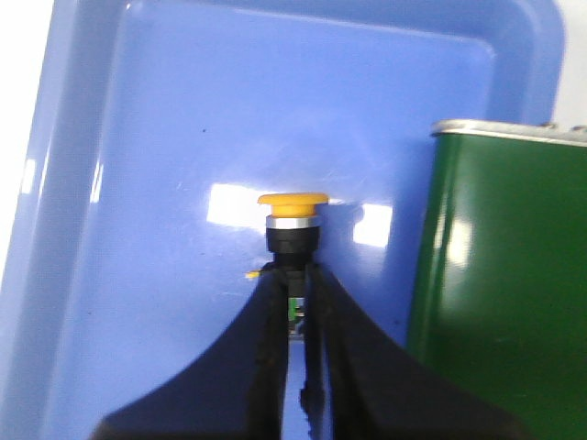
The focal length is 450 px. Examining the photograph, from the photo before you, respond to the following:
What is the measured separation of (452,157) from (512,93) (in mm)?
68

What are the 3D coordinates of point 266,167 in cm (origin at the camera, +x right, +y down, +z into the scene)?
(-1.6, -1.8, 25.2)

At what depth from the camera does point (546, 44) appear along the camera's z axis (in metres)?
0.214

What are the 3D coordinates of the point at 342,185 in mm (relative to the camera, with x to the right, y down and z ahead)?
(27, -8, 248)

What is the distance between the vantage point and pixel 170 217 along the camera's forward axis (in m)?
0.257

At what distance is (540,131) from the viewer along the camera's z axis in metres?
0.176

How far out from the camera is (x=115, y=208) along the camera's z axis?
0.259 m

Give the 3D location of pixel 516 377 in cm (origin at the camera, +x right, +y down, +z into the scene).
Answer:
(8.8, 7.0, 17.9)

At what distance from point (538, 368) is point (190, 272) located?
0.176m

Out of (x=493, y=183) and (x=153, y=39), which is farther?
(x=153, y=39)

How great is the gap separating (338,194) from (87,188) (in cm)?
14.2

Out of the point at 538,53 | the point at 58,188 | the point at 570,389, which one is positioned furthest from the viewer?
the point at 58,188

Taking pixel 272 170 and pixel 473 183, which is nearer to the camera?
pixel 473 183

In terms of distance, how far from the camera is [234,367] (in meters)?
0.072

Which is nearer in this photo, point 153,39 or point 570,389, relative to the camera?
point 570,389

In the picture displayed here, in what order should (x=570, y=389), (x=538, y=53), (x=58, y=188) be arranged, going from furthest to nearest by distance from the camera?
(x=58, y=188) > (x=538, y=53) > (x=570, y=389)

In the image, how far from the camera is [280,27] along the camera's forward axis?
250 millimetres

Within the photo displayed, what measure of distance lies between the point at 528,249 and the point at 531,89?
0.277 ft

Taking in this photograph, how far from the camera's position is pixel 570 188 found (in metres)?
0.175

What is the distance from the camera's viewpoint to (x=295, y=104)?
25.0 cm

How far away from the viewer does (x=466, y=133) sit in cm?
18.1

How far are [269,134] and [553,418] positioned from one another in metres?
0.185

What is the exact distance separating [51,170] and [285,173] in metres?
0.123
